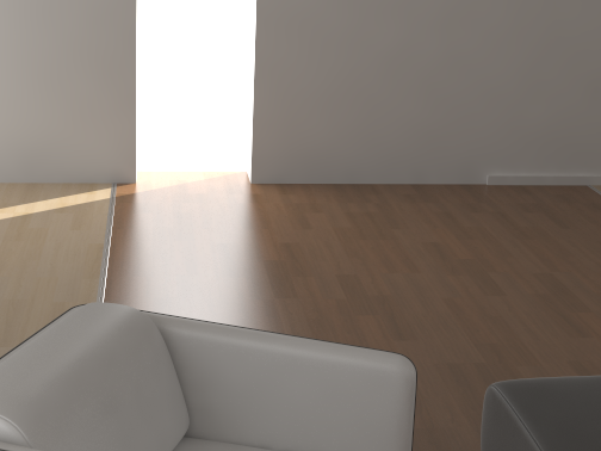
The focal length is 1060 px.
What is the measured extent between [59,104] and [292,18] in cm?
148

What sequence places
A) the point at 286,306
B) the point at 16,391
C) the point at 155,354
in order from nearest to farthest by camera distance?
the point at 16,391 < the point at 155,354 < the point at 286,306

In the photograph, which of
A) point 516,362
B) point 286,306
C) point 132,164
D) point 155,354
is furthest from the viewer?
point 132,164

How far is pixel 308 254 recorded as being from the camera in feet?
17.3

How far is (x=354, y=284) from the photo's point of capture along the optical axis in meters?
4.91

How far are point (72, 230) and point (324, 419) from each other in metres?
3.12

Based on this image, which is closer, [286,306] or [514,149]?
[286,306]

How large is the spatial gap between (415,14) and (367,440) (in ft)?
13.6

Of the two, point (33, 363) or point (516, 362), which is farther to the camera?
point (516, 362)

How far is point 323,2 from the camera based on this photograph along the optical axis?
6226mm

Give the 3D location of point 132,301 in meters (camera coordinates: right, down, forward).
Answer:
(-0.73, 0.33, 4.60)

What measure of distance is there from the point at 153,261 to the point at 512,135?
267cm

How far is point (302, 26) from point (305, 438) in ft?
13.0

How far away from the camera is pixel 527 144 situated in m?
6.68

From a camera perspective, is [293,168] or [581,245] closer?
[581,245]

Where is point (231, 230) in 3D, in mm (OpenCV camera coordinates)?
(-362, 26, 5597)

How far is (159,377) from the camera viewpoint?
2629mm

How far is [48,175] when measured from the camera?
6319mm

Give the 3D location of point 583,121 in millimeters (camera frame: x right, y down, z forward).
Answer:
(1790, -662, 6682)

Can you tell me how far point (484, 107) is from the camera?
259 inches

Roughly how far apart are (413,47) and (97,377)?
438 cm

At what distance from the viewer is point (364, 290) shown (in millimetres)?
4846

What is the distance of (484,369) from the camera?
410 cm
